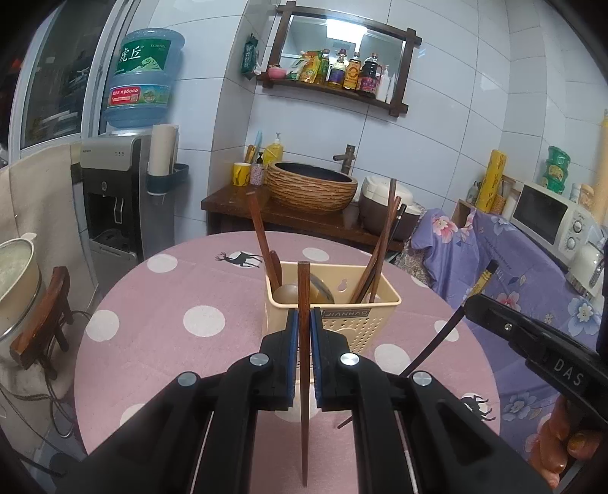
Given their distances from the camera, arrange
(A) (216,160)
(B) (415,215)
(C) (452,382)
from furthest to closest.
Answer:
(A) (216,160), (B) (415,215), (C) (452,382)

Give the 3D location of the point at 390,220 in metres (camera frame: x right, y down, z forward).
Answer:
(0.104, -0.041, 0.268)

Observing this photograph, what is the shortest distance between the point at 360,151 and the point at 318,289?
1086 mm

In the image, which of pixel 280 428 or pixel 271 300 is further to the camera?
pixel 280 428

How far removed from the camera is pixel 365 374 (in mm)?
69

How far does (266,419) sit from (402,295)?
0.420 meters

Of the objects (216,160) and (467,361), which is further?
(216,160)

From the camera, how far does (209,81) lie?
63.7 centimetres

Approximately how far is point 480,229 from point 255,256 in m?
1.099

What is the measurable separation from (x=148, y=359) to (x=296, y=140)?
114.5cm

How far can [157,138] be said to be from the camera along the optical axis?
1.786 ft

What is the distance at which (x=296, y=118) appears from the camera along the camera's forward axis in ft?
3.434

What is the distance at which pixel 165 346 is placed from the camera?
27.7 centimetres

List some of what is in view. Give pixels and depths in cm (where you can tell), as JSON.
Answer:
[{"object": "purple flowered cloth", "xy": [512, 274]}, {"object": "water dispenser", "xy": [113, 198]}, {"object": "stool", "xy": [60, 306]}, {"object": "reddish-brown wooden chopstick", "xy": [304, 360]}, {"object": "woven basin", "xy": [312, 186], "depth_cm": 79.4}, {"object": "round pink polka-dot table", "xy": [159, 304], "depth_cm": 34.2}]

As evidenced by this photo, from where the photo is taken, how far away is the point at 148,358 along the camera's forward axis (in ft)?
0.816

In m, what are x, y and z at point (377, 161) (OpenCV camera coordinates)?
(0.389, -0.497, 1.128)

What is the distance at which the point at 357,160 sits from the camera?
1.136 metres

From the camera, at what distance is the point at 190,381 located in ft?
0.208
